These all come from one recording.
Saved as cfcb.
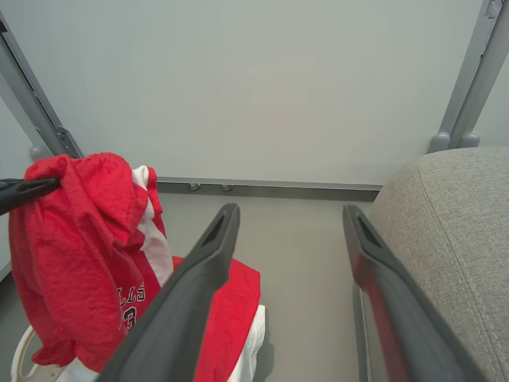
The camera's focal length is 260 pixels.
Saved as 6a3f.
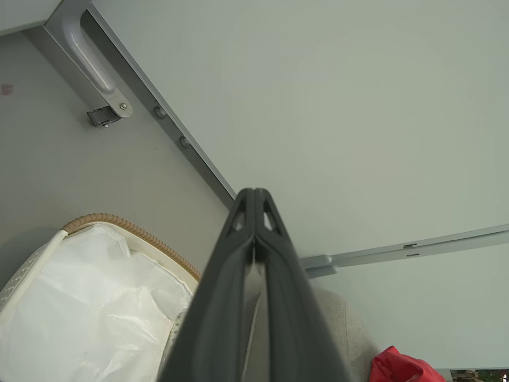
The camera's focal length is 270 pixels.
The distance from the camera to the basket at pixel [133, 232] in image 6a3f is 399 millimetres.
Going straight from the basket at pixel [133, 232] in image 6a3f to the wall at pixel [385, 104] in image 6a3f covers 533 millimetres.
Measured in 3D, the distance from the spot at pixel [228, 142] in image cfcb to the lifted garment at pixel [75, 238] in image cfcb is 504 millimetres.
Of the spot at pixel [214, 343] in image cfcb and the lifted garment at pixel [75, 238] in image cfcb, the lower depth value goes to the lifted garment at pixel [75, 238] in image cfcb.
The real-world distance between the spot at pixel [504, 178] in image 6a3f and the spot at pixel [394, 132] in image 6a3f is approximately 283 millimetres.
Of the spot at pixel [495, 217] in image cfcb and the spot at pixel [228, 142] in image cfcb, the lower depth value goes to the spot at pixel [495, 217] in image cfcb.
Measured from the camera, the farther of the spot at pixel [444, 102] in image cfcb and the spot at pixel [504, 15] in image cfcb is the spot at pixel [444, 102] in image cfcb.
